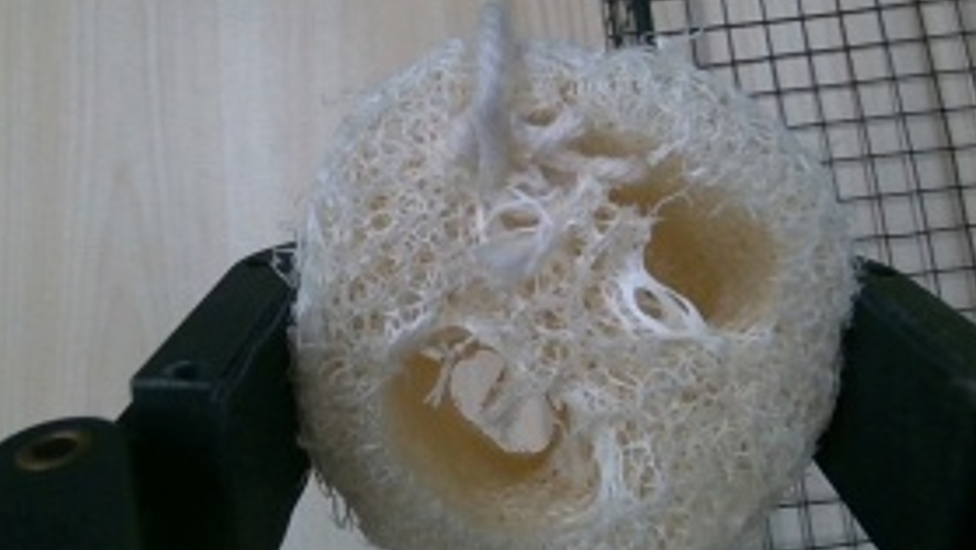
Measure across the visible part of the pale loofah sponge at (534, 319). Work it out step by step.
Physical span ~ 5.0 cm
Endpoints: (300, 262), (833, 392)
Apparent span = sqrt((833 - 300)**2 + (392 - 262)**2) = 549 px
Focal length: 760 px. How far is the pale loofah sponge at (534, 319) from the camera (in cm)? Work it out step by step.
Depth = focal length * physical span / apparent span = 760 * 5.0 / 549 = 6.9 cm
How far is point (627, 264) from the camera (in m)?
0.067
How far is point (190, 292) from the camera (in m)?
0.258
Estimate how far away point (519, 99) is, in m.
0.064
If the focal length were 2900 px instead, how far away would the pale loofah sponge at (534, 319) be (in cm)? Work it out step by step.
Depth = focal length * physical span / apparent span = 2900 * 5.0 / 549 = 26.4 cm
